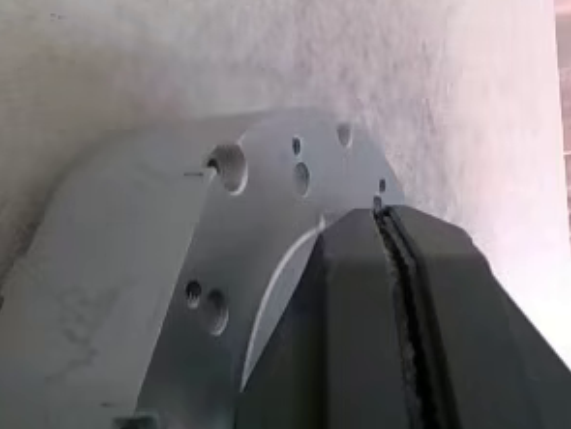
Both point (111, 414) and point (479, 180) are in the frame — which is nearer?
point (111, 414)

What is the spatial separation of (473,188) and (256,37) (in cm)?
17.6

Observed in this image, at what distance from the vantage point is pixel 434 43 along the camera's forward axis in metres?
0.27

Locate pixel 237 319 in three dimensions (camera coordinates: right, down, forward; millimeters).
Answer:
(-6, 12, 89)

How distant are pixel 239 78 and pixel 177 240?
0.235 ft

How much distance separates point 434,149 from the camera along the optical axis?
0.26 metres

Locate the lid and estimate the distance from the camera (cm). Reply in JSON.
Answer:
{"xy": [180, 333], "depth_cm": 8.0}

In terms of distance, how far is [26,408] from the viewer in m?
0.08

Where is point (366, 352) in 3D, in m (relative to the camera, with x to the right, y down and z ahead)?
(0.007, 0.012, 0.067)

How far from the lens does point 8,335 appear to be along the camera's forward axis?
0.276 ft

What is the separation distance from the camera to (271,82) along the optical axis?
160 millimetres

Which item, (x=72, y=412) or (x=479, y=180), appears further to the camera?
(x=479, y=180)

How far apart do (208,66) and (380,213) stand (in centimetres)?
4.9

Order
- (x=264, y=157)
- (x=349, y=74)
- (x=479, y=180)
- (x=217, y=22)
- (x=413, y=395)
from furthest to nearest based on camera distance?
1. (x=479, y=180)
2. (x=349, y=74)
3. (x=217, y=22)
4. (x=264, y=157)
5. (x=413, y=395)

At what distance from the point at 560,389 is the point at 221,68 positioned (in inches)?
3.69

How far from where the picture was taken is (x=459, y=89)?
29.5 centimetres

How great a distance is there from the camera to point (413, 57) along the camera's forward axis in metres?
0.24

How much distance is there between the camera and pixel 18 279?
0.09 metres
